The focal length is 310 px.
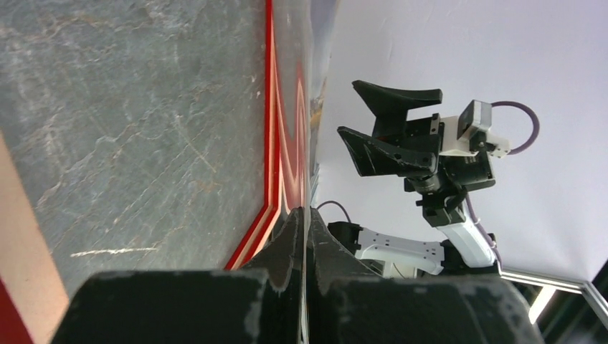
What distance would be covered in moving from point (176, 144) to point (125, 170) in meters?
0.05

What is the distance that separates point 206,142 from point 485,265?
2.008 feet

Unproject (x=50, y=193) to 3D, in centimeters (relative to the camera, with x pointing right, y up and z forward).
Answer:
(-10.9, -0.9, 12.9)

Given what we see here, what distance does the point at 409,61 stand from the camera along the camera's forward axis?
806 mm

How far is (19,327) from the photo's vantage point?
0.382 feet

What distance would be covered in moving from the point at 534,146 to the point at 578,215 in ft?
0.89

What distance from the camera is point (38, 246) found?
12.0 cm

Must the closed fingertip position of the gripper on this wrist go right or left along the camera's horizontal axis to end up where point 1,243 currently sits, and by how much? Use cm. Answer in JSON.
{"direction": "left", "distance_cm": 10.2}

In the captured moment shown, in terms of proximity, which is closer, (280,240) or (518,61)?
(280,240)

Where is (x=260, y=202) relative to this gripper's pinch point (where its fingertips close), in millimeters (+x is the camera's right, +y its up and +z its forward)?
(-66, -22, 285)

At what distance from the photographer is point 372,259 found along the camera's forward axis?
718 millimetres

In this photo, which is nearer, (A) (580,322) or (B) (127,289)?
(B) (127,289)

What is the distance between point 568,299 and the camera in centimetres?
257.9

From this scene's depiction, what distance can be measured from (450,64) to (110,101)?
0.82 meters

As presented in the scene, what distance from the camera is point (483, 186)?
1.480ft

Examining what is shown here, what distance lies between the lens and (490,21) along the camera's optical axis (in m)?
0.73

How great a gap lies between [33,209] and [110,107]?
0.187ft

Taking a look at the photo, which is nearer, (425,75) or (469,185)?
(469,185)

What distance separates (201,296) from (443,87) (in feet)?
2.95

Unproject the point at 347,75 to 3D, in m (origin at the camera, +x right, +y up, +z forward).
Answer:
(0.104, 0.269, 0.852)

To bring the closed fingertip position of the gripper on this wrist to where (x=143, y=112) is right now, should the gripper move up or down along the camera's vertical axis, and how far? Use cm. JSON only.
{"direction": "up", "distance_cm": 5.3}

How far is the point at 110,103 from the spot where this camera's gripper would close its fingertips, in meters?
0.11

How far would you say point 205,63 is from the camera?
234mm

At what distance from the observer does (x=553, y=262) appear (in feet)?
3.25

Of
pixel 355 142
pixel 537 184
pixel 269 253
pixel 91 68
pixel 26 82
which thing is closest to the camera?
pixel 269 253

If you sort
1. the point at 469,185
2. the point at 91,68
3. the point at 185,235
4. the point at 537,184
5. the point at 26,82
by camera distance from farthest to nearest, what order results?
the point at 537,184
the point at 469,185
the point at 185,235
the point at 91,68
the point at 26,82

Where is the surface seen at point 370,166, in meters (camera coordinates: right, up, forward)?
(0.080, 0.009, 0.407)
